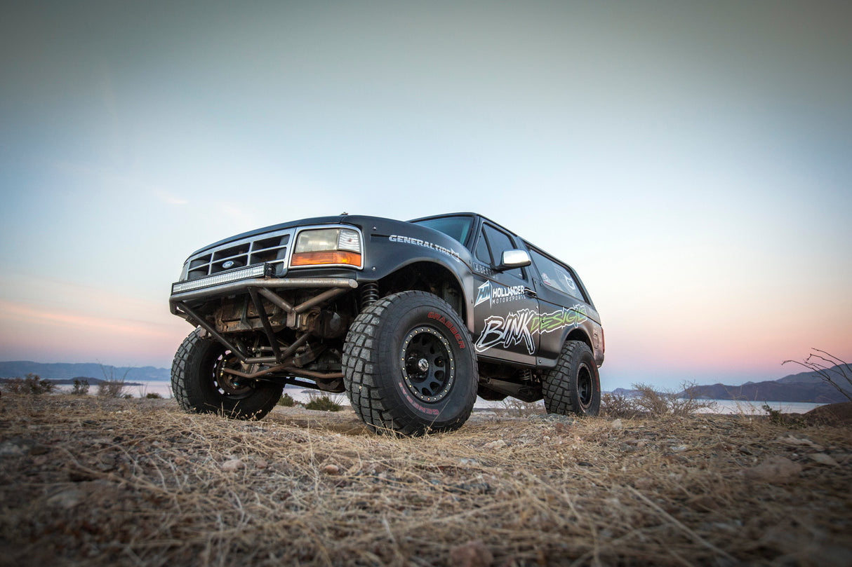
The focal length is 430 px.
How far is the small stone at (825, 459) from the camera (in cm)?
179.9
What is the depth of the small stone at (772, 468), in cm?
158.9
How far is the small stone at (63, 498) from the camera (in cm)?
128.4
